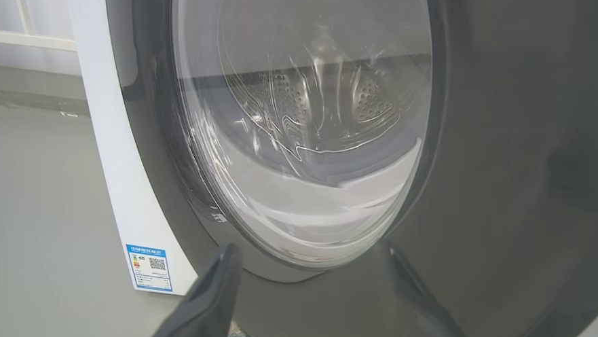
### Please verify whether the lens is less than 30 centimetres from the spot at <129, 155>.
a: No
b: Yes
a

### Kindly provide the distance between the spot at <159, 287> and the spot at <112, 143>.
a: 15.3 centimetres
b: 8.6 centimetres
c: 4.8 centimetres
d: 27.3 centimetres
d

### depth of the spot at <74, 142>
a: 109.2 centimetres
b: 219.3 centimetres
a

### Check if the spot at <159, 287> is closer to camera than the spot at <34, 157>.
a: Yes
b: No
a

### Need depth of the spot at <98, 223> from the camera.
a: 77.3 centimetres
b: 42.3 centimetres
a

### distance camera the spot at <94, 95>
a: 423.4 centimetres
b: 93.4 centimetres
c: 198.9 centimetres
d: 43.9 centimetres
d

